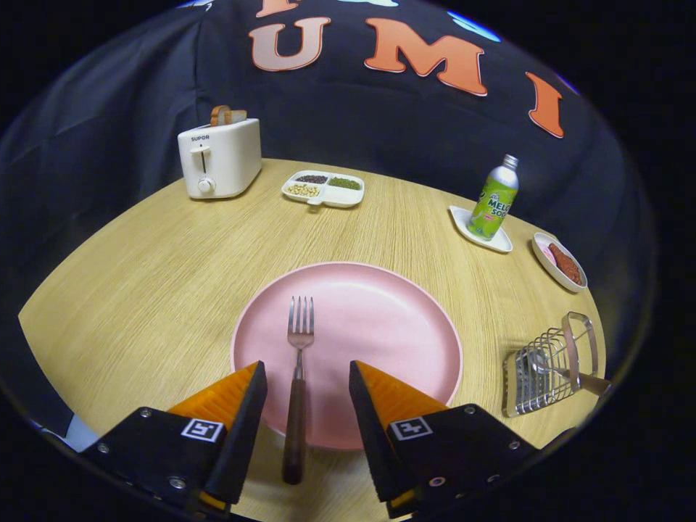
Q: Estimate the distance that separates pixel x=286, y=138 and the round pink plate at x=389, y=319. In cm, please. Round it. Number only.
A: 71
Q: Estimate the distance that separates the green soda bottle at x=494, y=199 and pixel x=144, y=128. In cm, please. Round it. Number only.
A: 101
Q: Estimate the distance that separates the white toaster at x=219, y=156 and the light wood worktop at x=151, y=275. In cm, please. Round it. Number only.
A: 25
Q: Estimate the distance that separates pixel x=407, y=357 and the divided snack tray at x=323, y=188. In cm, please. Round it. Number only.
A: 37
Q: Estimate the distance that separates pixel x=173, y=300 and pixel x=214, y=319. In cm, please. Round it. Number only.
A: 6
